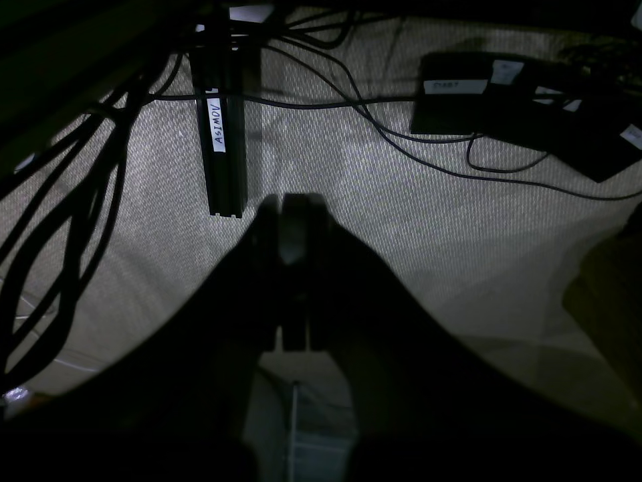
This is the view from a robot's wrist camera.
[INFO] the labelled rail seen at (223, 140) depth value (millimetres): 597
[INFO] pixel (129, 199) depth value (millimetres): 734
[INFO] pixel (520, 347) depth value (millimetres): 1028
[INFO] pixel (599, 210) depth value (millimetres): 717
